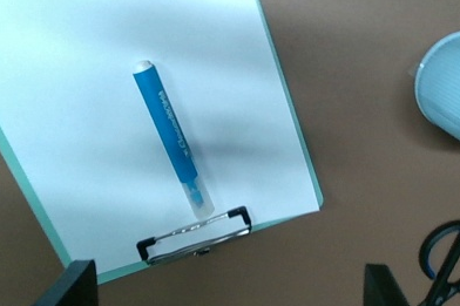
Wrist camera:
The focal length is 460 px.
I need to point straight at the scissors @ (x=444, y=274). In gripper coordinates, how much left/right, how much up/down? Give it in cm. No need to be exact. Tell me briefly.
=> Go 18 cm right and 12 cm down.
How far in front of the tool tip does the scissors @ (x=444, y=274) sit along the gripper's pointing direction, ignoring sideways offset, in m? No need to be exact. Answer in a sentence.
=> Ignoring sideways offset, the scissors @ (x=444, y=274) is ahead of the fingertips along the approach axis by 0.24 m.
